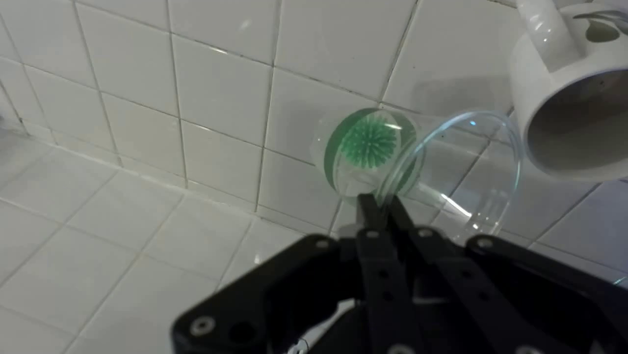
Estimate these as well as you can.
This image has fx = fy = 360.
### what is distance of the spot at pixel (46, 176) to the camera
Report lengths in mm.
543

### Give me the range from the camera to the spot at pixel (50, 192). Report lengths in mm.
526

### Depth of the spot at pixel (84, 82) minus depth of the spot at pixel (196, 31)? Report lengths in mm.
97

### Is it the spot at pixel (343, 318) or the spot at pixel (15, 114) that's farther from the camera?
spot at pixel (15, 114)

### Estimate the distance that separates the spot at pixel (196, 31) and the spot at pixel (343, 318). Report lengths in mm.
348

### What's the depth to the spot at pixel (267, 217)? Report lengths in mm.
541

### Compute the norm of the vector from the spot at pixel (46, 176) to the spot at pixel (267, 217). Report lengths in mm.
339

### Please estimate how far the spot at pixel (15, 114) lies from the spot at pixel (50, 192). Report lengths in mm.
138

